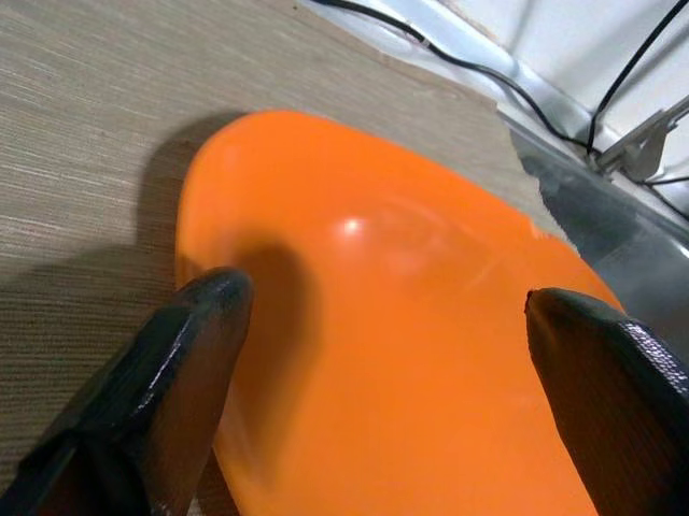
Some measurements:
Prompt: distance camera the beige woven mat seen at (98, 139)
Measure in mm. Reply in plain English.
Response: Looks like 135 millimeters.

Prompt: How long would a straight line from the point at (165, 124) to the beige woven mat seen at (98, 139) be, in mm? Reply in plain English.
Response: About 26 millimeters.

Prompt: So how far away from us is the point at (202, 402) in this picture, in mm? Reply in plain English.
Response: Somewhere near 74 millimeters.

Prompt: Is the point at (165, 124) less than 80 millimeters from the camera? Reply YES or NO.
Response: NO

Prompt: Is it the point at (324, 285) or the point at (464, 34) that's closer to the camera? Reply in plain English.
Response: Going with the point at (324, 285).

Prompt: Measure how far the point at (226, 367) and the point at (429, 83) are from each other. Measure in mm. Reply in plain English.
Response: The distance is about 332 millimeters.

